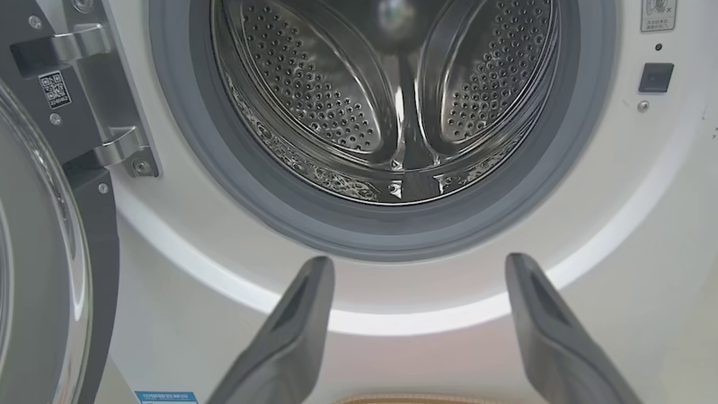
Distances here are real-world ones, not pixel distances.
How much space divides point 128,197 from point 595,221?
1.209 ft

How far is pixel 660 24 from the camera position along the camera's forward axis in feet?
0.851

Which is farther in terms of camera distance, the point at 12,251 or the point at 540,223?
the point at 540,223

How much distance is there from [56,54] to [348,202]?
0.215 metres

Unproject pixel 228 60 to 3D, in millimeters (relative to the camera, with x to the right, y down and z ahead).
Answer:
(-96, -105, 344)

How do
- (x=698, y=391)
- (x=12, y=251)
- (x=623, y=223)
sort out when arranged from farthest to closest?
1. (x=698, y=391)
2. (x=623, y=223)
3. (x=12, y=251)

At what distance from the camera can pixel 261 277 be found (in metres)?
0.392

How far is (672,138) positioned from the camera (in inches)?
11.22

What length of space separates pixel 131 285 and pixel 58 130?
6.57 inches

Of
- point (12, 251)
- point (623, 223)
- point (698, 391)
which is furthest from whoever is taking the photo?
point (698, 391)

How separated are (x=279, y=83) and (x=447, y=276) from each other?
0.216 meters

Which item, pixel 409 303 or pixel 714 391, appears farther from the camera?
pixel 714 391

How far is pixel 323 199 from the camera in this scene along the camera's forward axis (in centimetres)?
37.4

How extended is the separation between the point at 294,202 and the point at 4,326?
194mm

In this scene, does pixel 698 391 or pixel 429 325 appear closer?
pixel 429 325

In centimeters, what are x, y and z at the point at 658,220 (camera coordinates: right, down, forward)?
(24.0, 1.4, 32.4)

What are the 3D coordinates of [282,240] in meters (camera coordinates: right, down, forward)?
(-0.062, 0.032, 0.373)

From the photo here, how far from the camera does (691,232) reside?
32.2 cm

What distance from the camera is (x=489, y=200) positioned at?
34.8 centimetres

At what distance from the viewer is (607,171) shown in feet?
1.010

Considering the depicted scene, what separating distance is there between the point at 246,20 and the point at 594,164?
282 mm

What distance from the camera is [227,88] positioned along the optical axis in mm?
339

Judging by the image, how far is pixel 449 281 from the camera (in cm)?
38.2
